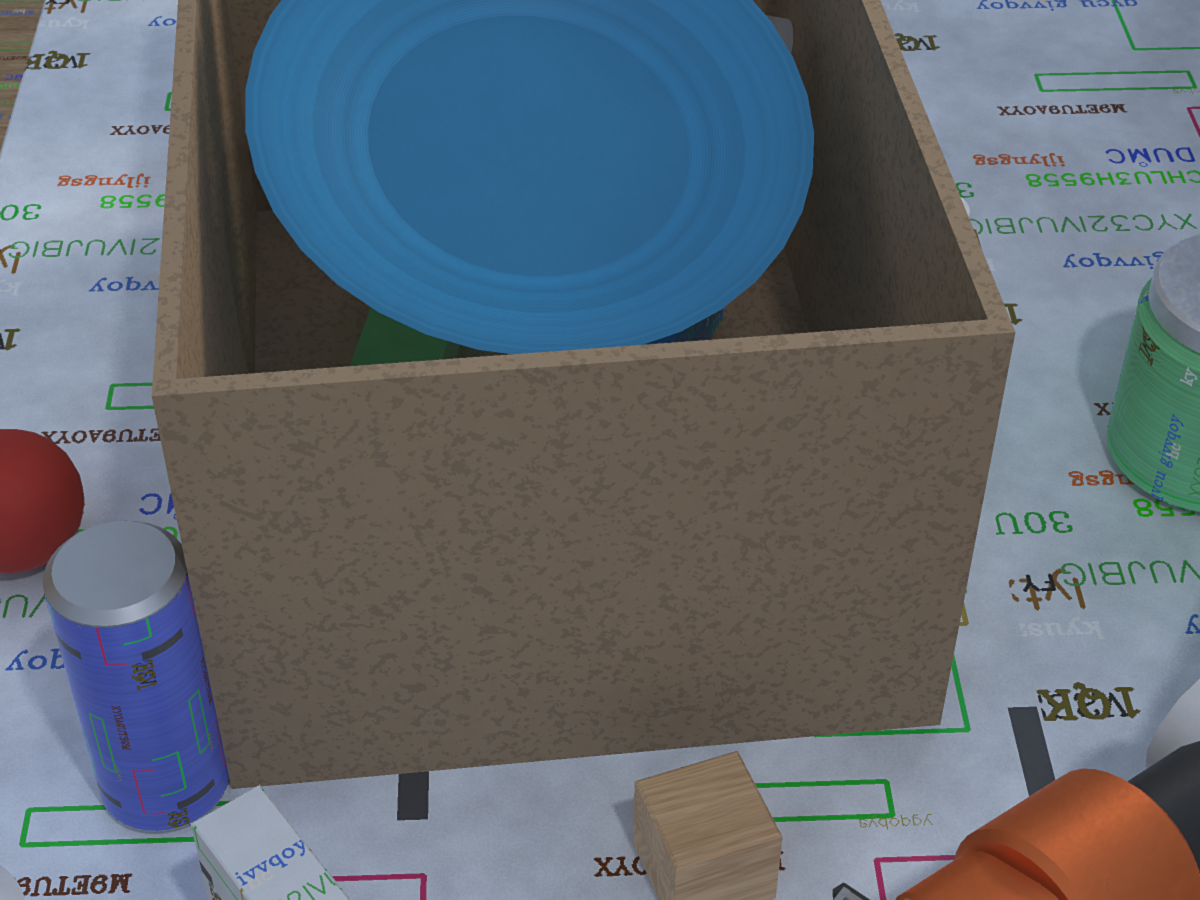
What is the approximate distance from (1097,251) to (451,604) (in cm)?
49.0

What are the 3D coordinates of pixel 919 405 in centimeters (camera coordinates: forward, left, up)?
(72.7, -11.5, 1.6)

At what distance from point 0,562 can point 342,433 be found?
0.26 metres

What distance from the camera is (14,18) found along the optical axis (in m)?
3.02

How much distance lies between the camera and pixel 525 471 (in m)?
0.73

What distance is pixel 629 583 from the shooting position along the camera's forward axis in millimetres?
775

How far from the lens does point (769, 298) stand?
3.482 ft

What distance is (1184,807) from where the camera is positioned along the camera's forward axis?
2.181ft

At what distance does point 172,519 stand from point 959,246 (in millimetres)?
406

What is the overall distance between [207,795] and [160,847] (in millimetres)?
28

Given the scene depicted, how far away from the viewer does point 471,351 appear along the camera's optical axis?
1.03m

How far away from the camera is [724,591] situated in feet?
2.58

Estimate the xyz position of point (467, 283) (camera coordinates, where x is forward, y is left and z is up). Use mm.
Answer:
(817, 54, 68)

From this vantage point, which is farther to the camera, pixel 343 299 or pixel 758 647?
pixel 343 299

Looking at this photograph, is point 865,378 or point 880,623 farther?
point 880,623

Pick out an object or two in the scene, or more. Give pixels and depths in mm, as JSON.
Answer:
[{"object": "block", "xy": [706, 833], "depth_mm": 767}, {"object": "plate", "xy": [532, 160], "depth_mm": 856}]

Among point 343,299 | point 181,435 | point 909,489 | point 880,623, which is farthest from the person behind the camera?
point 343,299

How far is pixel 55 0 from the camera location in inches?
50.30
